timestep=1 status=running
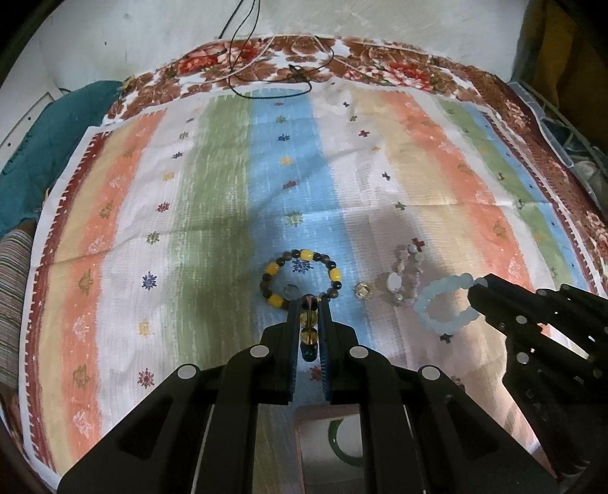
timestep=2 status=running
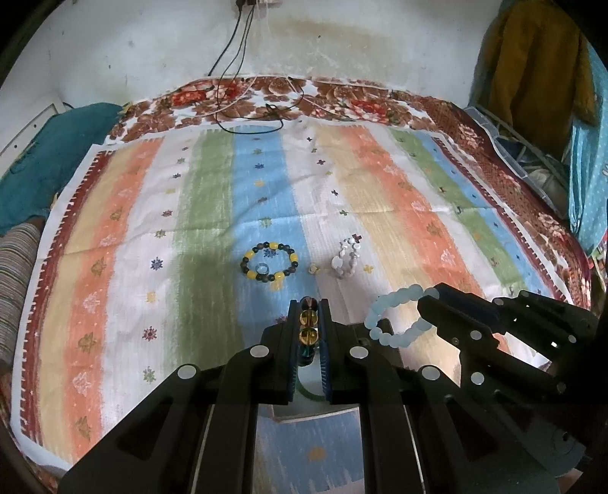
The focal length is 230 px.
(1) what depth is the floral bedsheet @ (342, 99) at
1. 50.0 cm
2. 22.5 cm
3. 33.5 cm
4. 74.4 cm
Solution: 4
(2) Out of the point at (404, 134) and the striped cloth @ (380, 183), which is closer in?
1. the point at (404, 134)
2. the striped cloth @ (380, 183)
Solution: 2
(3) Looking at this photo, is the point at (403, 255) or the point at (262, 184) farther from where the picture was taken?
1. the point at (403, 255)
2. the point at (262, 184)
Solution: 2
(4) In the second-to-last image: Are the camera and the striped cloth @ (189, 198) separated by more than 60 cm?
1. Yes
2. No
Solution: 2
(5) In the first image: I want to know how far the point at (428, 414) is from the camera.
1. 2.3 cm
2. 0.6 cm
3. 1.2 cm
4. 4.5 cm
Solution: 4
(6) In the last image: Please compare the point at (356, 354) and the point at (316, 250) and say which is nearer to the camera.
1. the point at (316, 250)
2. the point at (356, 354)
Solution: 2
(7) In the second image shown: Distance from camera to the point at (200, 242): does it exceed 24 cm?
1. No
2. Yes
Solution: 2
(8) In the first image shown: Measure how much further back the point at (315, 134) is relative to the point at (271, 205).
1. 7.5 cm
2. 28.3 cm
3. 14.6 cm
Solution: 1
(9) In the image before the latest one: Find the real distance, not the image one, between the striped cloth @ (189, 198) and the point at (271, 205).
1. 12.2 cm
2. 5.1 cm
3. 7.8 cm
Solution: 1
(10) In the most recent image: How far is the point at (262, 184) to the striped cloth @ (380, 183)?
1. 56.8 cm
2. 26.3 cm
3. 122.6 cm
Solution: 2
